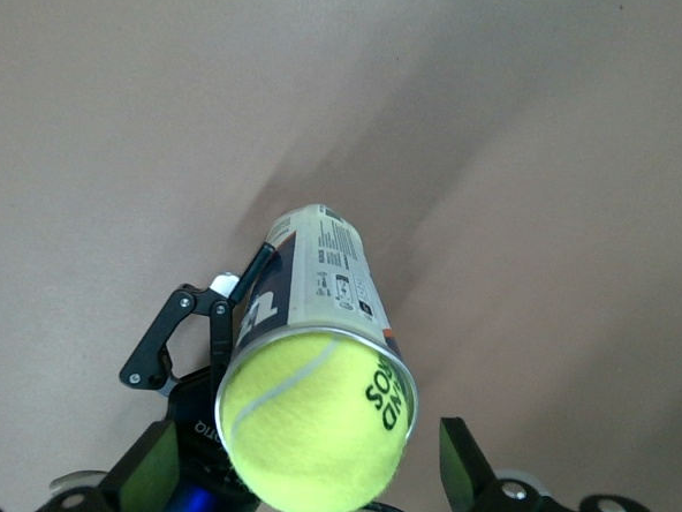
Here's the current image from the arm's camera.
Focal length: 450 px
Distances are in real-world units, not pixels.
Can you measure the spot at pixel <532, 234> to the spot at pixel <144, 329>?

33.4 centimetres

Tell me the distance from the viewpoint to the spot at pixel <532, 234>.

37.7 centimetres

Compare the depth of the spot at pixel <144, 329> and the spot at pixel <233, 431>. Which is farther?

The spot at pixel <144, 329>

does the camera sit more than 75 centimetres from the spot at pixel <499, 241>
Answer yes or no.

No

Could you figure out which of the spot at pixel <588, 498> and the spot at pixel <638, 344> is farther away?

The spot at pixel <638, 344>

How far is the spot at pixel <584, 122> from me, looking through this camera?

35.0 centimetres

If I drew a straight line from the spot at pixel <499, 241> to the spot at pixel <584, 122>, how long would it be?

11.2 centimetres

